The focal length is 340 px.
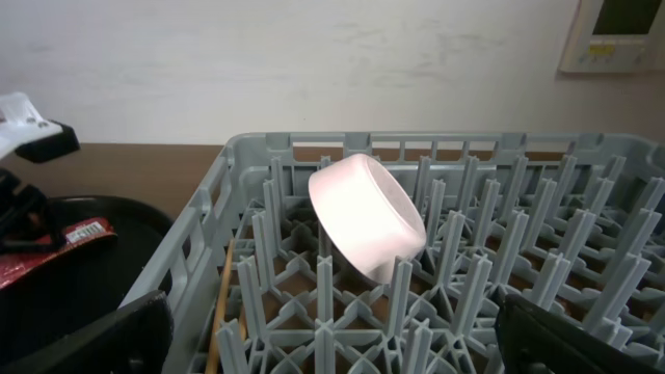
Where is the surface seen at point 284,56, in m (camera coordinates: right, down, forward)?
(-0.075, -0.215, 0.560)

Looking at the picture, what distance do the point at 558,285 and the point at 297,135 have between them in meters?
0.30

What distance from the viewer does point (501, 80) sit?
1.859ft

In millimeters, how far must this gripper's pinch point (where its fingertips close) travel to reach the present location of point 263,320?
183

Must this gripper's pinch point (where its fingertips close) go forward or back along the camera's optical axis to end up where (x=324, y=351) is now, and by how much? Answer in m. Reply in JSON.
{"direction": "forward", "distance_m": 0.151}

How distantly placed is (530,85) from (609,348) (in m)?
0.62

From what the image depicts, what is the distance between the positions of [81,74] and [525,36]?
75.1 centimetres

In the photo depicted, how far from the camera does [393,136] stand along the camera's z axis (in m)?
0.41

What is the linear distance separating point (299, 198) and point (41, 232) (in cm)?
27.2

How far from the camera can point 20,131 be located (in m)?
0.30

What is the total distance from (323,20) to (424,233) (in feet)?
1.31

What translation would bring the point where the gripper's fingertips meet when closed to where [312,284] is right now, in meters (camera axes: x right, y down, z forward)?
(-0.016, 0.059, 0.227)

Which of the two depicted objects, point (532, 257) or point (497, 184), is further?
point (532, 257)

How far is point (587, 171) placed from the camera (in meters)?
0.44

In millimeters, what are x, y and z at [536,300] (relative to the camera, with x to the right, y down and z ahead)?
(154, 86, 248)

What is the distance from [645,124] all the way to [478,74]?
1.065 ft

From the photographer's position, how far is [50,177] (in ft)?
1.74

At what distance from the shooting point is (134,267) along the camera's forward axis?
350 mm

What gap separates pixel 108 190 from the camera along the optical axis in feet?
1.62

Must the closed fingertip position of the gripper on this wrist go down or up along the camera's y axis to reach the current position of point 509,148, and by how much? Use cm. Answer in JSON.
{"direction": "up", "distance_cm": 8.2}

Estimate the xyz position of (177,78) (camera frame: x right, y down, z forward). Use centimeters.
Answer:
(-26.5, -18.7, 58.4)

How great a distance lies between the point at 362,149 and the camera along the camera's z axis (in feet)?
1.38

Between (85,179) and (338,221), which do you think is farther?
(85,179)

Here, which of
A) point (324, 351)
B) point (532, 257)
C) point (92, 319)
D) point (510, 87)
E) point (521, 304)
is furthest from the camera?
point (510, 87)

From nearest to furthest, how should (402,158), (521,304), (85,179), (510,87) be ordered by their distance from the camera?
(521,304) < (402,158) < (85,179) < (510,87)

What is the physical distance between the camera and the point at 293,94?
589 millimetres

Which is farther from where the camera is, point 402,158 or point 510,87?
point 510,87
